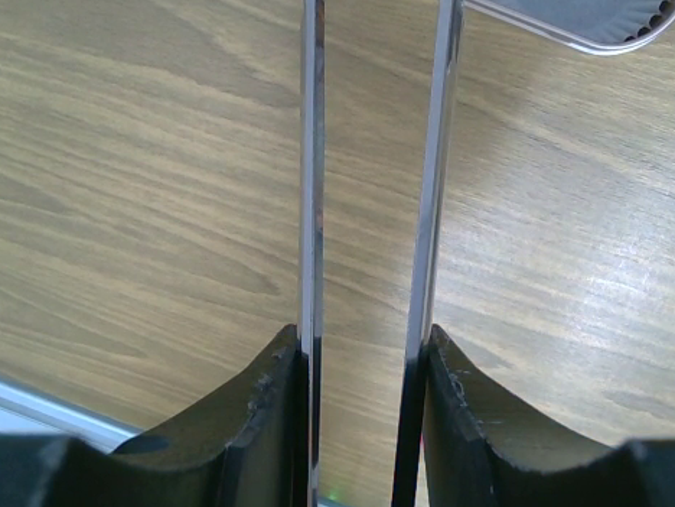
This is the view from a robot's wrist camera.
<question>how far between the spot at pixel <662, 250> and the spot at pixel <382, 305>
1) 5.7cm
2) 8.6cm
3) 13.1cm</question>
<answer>3</answer>
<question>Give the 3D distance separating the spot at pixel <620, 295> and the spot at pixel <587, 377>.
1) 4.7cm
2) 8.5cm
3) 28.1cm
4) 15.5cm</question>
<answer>1</answer>
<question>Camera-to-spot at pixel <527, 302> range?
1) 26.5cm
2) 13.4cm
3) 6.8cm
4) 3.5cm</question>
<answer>1</answer>
